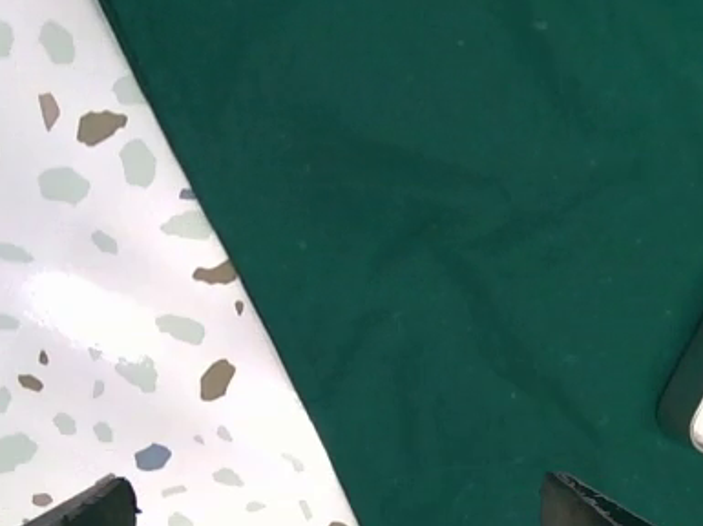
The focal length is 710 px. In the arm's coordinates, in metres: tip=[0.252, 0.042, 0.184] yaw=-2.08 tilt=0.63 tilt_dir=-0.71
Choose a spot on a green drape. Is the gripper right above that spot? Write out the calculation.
Green drape: pixel (484, 156)
Spot straight below the gripper: (296, 336)
Gap right in the image ≈ 0.082 m
Gap up in the image ≈ 0.078 m
Image right, in the arm's axes = (cos(yaw), sin(yaw)) = (cos(-2.08), sin(-2.08)) = (-0.487, -0.873)
Image up, in the arm's axes = (-sin(yaw), cos(yaw)) = (0.873, -0.487)
Move = gap right × image right + gap up × image up = 0.082 × (-0.487, -0.873) + 0.078 × (0.873, -0.487) = (0.028, -0.110) m
Goal = tip + move = (0.252, 0.042) + (0.028, -0.110) = (0.280, -0.068) m
Distance to move = √(0.028² + (-0.110)²) = 0.114 m
Lined up (within 0.02 m)? 0.114 ≥ 0.02, so no
